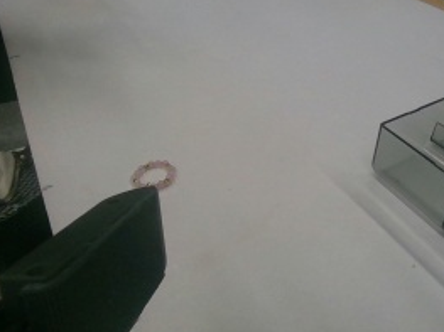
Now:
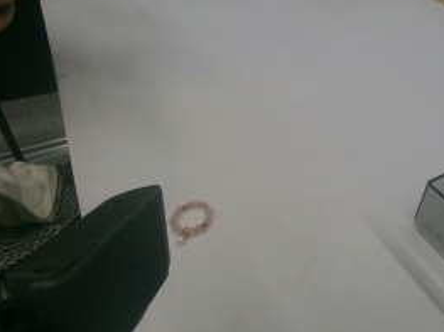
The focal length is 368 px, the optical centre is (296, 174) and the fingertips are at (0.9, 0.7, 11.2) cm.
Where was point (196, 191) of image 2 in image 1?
[158, 152]
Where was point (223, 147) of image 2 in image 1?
[184, 113]
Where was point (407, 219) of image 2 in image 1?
[366, 169]
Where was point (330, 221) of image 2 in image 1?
[290, 173]
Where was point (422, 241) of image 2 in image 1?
[381, 187]
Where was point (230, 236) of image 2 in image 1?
[193, 191]
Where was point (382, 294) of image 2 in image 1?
[343, 233]
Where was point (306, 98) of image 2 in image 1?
[264, 69]
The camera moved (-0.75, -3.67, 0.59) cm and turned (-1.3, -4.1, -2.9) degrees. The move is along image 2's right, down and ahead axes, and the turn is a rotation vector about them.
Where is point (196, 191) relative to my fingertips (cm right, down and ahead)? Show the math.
Same point in image 1: (158, 152)
Lens distortion: small
Corrected for the turn = (158, 152) rotated by (1.3, 4.1, 2.9) degrees = (189, 138)
Shift in y = 138 - 191 = -53 px
Pixels from centre = 138 - 174 = -36 px
Depth = (focal length · move down - pixels from centre · move ahead) / shift = (368 · (-3.67) - (-36) · 0.59) / (-53) = (-1350.56 - (-21.24)) / (-53) = -1329.32 / (-53) = 25.1 cm
Right of the camera = (x - centre x) · depth / focal length = (196 - 296) · 25.1 / 368 = -6.8 cm
Down from the camera = (y - centre y) · depth / focal length = (191 - 174) · 25.1 / 368 = 1.2 cm
From the fingertips = (right, down, depth) - fingertips = (-6.8, 1.2, 25.1) - (0.9, 0.7, 11.2) = (-7.7, 0.5, 13.9) cm
If I closed now, would that point be between the fingertips? no
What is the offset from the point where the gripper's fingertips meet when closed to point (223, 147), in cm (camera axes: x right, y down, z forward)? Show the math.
Same point in image 1: (184, 113)
Lens distortion: small
Corrected for the turn = (184, 113) rotated by (1.3, 4.1, 2.9) degrees = (215, 101)
Shift in y = 101 - 147 = -46 px
Pixels from centre = 101 - 174 = -73 px
Depth = (focal length · move down - pixels from centre · move ahead) / shift = (368 · (-3.67) - (-73) · 0.59) / (-46) = (-1350.56 - (-43.07)) / (-46) = -1307.49 / (-46) = 28.4 cm
Right of the camera = (x - centre x) · depth / focal length = (223 - 296) · 28.4 / 368 = -5.6 cm
Down from the camera = (y - centre y) · depth / focal length = (147 - 174) · 28.4 / 368 = -2.1 cm
From the fingertips = (right, down, depth) - fingertips = (-5.6, -2.1, 28.4) - (0.9, 0.7, 11.2) = (-6.5, -2.8, 17.2) cm
If I closed now, would that point be between the fingertips? no
